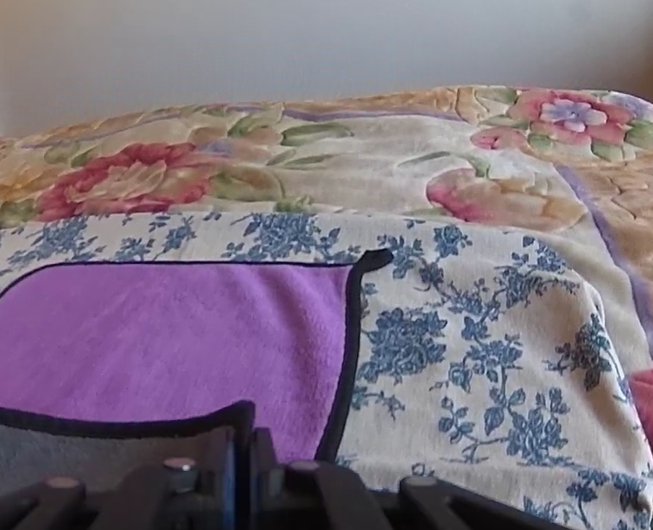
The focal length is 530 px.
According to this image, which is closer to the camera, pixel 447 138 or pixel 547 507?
pixel 547 507

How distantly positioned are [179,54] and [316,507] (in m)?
1.656

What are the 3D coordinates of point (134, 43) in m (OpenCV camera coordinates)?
(-0.580, -0.718, 1.518)

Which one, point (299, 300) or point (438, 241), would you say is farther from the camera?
point (438, 241)

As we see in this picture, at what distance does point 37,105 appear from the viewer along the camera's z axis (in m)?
1.670

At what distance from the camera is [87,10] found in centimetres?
146.8

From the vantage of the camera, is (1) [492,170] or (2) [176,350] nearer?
(2) [176,350]

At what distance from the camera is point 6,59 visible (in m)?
1.580

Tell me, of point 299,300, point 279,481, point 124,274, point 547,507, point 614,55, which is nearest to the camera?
point 279,481

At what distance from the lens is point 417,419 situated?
245 millimetres

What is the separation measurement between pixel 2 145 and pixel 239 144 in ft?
1.724

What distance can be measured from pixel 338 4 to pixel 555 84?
0.651 metres

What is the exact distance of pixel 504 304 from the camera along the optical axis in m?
0.325

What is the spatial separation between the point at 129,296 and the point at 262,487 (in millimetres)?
288

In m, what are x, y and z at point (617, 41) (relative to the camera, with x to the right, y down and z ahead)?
(0.852, -0.646, 1.278)

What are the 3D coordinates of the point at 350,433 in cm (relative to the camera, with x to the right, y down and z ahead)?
(1.2, 7.7, 23.9)

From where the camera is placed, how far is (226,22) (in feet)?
4.781

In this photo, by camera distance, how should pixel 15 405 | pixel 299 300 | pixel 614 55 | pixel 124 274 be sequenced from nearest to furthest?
pixel 15 405 → pixel 299 300 → pixel 124 274 → pixel 614 55

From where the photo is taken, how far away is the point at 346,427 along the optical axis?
242mm

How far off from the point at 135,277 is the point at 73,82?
1556mm

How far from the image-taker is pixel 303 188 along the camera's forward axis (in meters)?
0.566

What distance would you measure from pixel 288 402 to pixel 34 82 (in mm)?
1844

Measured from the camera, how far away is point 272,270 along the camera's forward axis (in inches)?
14.56
